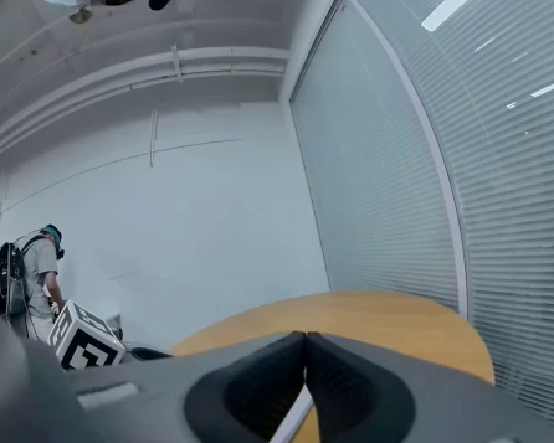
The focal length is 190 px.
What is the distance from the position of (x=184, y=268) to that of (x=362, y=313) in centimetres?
145.8

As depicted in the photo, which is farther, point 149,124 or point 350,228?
point 149,124

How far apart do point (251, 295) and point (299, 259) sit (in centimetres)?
53.5

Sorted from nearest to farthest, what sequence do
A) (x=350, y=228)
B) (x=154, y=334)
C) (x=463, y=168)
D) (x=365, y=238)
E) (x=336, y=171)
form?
(x=463, y=168)
(x=365, y=238)
(x=350, y=228)
(x=336, y=171)
(x=154, y=334)

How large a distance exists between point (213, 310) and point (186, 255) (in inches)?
20.66

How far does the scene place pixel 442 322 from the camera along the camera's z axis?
345mm

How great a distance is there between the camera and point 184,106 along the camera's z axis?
1891 mm

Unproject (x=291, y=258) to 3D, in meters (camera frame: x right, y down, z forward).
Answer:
(0.125, 0.335, 1.662)

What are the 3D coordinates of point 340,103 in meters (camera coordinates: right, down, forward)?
(0.355, -0.711, 0.983)

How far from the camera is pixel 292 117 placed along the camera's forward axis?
5.702 ft

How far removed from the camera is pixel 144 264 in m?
1.485

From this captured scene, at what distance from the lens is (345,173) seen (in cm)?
104.7

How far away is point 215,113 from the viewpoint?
6.319 ft

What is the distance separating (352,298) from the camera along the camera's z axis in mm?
751

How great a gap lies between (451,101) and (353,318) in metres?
0.803

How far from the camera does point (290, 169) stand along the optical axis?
1.866 m

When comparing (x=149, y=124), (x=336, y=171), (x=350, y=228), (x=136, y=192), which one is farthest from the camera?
(x=149, y=124)

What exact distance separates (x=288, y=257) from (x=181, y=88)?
230.1 cm

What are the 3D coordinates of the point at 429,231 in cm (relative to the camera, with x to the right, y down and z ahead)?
(55.8, 2.7, 55.6)

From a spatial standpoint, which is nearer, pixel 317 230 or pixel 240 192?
pixel 317 230

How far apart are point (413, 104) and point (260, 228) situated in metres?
1.418

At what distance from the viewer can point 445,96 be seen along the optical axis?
0.402m

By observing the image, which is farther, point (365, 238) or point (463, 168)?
point (365, 238)
